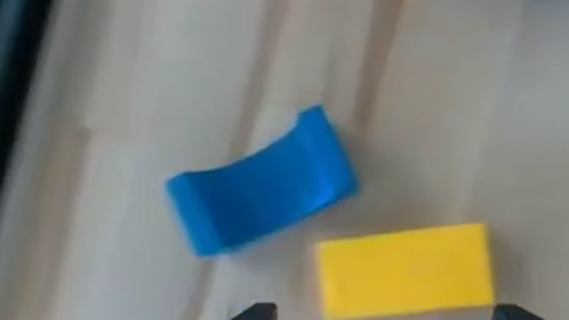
If the image were flipped left-to-right, on which side of the yellow block at pixel x=417, y=271 would the curved blue block at pixel x=242, y=199 be, left or right? right
Which side of the photo, top or bottom, should a crop start from so that the yellow block at pixel x=417, y=271 disappears before the curved blue block at pixel x=242, y=199? bottom
Sweeping your eyes across the image from right to left, which do you reach first, the yellow block at pixel x=417, y=271 or the curved blue block at pixel x=242, y=199? the yellow block
